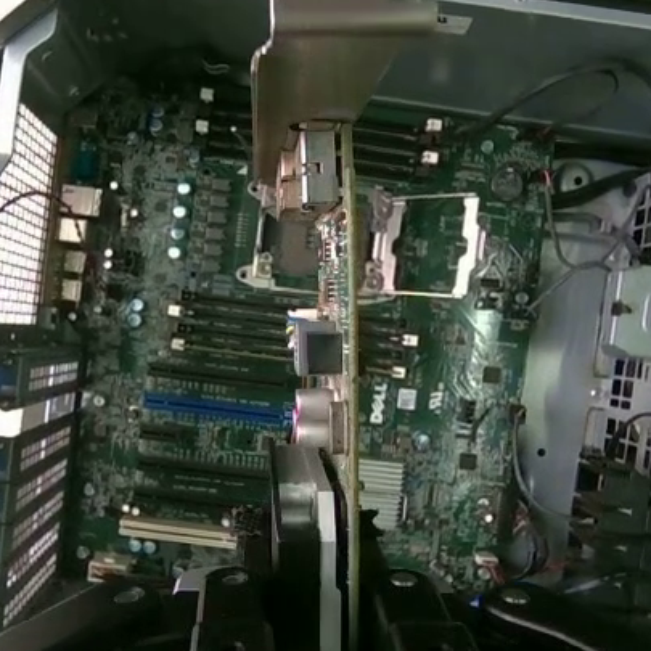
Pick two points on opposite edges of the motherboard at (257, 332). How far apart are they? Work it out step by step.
Actual size: about 29.3 cm
Endpoints: (79, 328), (527, 340)
Size in pixels = sqrt((527 - 79)^2 + (340 - 328)^2) = 448 px
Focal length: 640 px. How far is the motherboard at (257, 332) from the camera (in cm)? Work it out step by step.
Distance = focal length * actual size / size in pixels = 640 * 29.3 / 448 = 41.9 cm
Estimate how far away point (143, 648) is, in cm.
9.5
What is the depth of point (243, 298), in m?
0.410
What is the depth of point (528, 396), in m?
0.428
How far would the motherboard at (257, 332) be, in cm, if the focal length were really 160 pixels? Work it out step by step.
Distance = focal length * actual size / size in pixels = 160 * 29.3 / 448 = 10.5 cm
